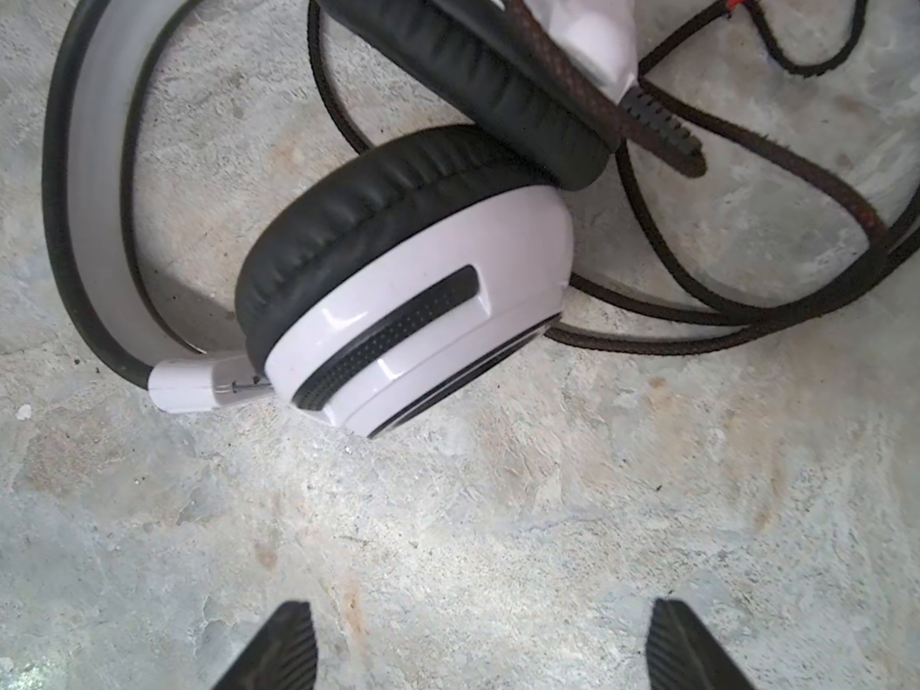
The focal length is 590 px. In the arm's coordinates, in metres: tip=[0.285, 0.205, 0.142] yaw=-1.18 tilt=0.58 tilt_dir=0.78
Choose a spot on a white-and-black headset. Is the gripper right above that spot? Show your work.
White-and-black headset: pixel (405, 276)
Where the gripper would land: (553, 467)
Gap right in the image: about -0.024 m
Gap up in the image: about 0.059 m
Image right, in the arm's axes = (cos(yaw), sin(yaw)) = (cos(-1.18), sin(-1.18)) = (0.381, -0.925)
Image up, in the arm's axes = (-sin(yaw), cos(yaw)) = (0.925, 0.381)
Move = gap right * image right + gap up * image up = -0.024 * (0.381, -0.925) + 0.059 * (0.925, 0.381) = (0.045, 0.045) m
Target = tip + move = (0.285, 0.205) + (0.045, 0.045) = (0.330, 0.250) m
Length of the move = sqrt(0.045^2 + 0.045^2) = 0.064 m
Lined up (within 0.02 m)? 0.064 >= 0.02, so no
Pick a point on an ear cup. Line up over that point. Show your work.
Ear cup: pixel (429, 174)
Where the gripper would land: (553, 467)
Gap right in the image: about -0.021 m
Gap up in the image: about 0.082 m
Image right, in the arm's axes = (cos(yaw), sin(yaw)) = (cos(-1.18), sin(-1.18)) = (0.381, -0.925)
Image up, in the arm's axes = (-sin(yaw), cos(yaw)) = (0.925, 0.381)
Move = gap right * image right + gap up * image up = -0.021 * (0.381, -0.925) + 0.082 * (0.925, 0.381) = (0.068, 0.051) m
Target = tip + move = (0.285, 0.205) + (0.068, 0.051) = (0.353, 0.256) m
Length of the move = sqrt(0.068^2 + 0.051^2) = 0.085 m
Already lined up (within 0.02 m)? 0.085 >= 0.02, so no
